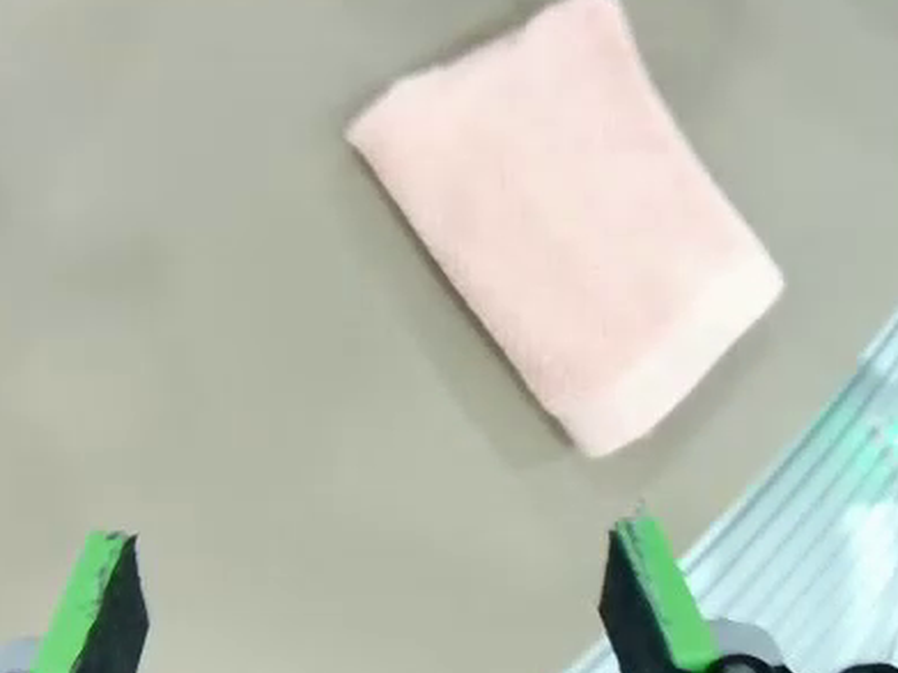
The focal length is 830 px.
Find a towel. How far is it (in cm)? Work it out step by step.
Position in the image: (568, 210)
Opposite edges: (472, 54), (702, 377)
Size in the image = √((702 − 472)² + (377 − 54)²) = 397 px
Actual size ≈ 24.8 cm
Depth = focal length × actual size ÷ size in the image = 830 × 24.8 ÷ 397 = 51.8 cm
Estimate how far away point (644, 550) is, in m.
0.13
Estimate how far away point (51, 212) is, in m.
0.47
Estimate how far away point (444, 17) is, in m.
0.57
